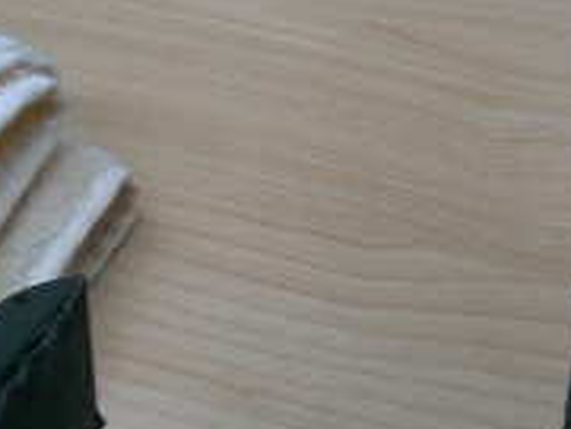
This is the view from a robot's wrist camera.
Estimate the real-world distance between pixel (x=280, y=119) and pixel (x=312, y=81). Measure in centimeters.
2.1 cm
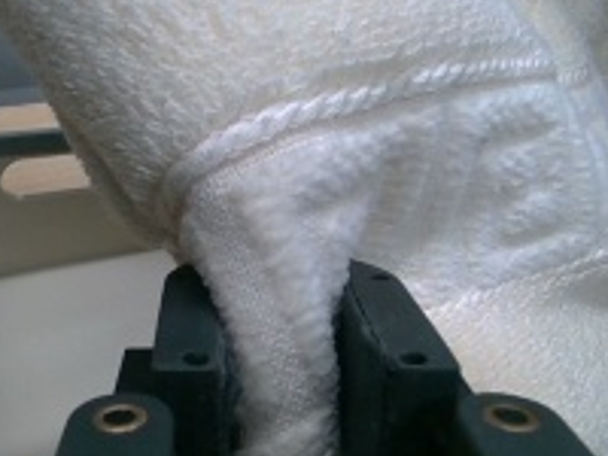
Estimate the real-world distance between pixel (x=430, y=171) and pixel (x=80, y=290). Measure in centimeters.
28.5 cm
